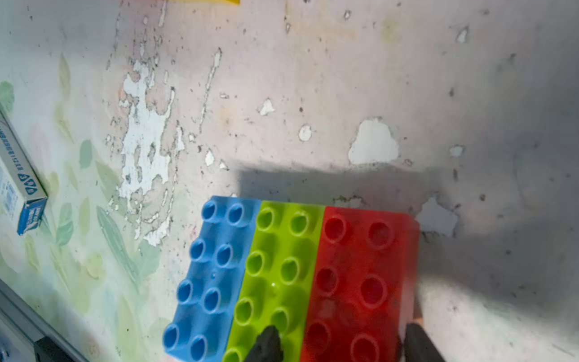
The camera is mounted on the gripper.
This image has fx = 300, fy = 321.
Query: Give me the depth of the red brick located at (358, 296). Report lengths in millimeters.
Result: approximately 90mm
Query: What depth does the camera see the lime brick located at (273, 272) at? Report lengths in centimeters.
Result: approximately 11.0cm
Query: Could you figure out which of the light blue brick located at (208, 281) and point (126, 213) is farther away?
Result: point (126, 213)
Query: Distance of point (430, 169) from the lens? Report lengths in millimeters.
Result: approximately 105mm
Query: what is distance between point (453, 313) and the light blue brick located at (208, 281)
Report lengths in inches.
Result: approximately 3.8in
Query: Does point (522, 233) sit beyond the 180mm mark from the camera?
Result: no
